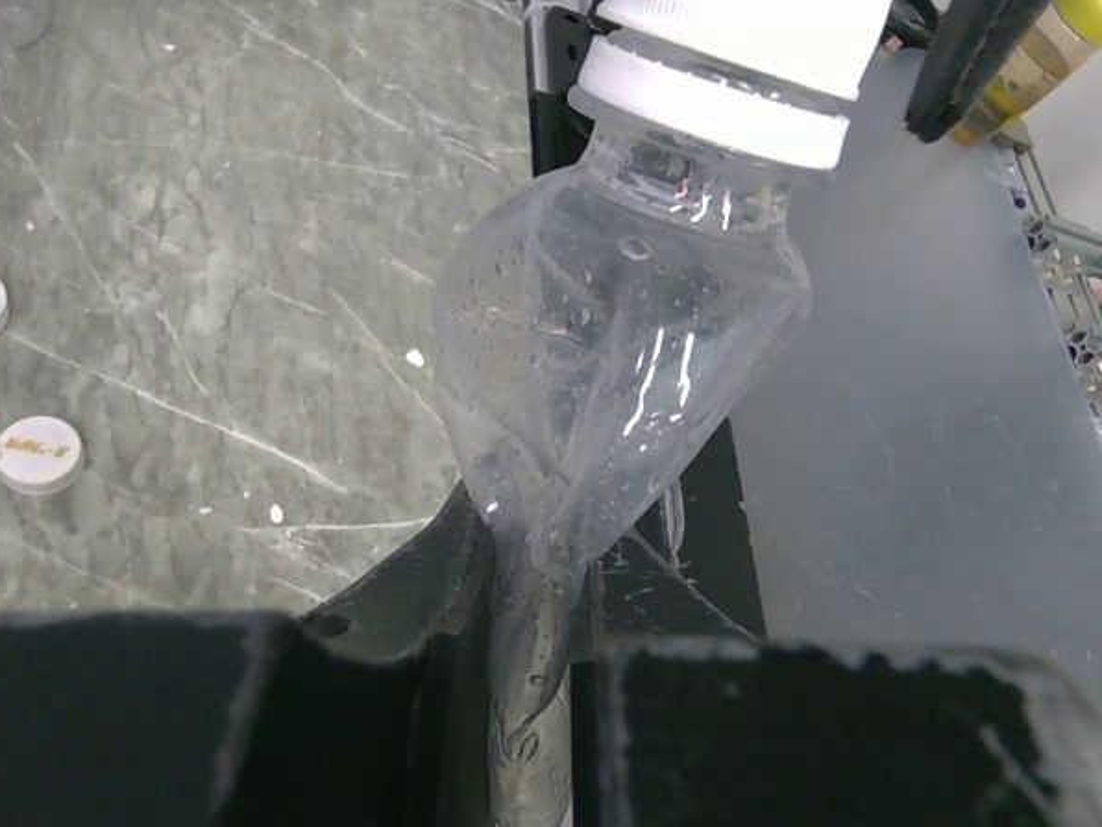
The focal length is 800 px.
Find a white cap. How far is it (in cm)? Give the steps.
Pixel: (37, 443)
Edges: (38, 417), (38, 494)
Apparent size = 494 − 417 = 77 px
True size ≈ 3.1 cm
Distance from the camera = focal length × true size / apparent size = 800 × 3.1 / 77 = 32.2 cm
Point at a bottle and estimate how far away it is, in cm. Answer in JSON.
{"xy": [1082, 21], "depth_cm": 66.0}
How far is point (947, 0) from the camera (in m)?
0.896
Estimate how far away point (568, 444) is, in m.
0.089
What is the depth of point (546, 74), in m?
0.549
